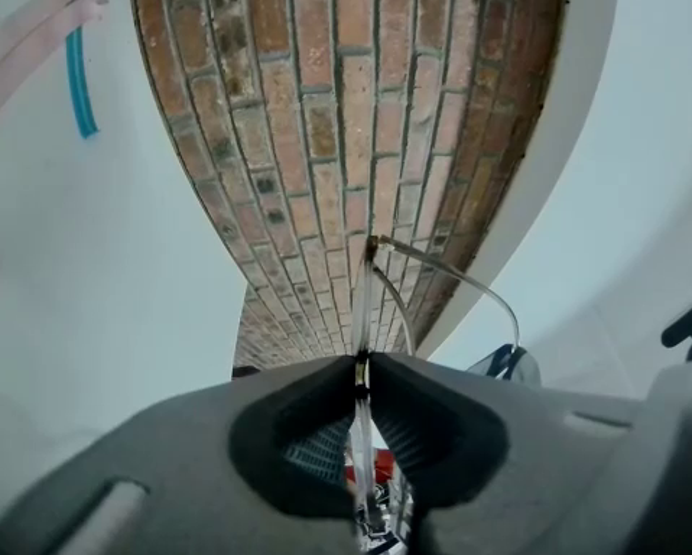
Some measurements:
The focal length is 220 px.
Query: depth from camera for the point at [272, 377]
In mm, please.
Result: Close to 76 millimetres.
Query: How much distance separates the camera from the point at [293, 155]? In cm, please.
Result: 34.5 centimetres or so.
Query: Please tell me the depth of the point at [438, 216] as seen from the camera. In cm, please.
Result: Looks like 50.2 centimetres.
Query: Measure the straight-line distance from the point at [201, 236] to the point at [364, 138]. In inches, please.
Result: About 14.9 inches.
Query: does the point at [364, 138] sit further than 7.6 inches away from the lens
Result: Yes.
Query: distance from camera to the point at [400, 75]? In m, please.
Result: Around 0.249 metres.
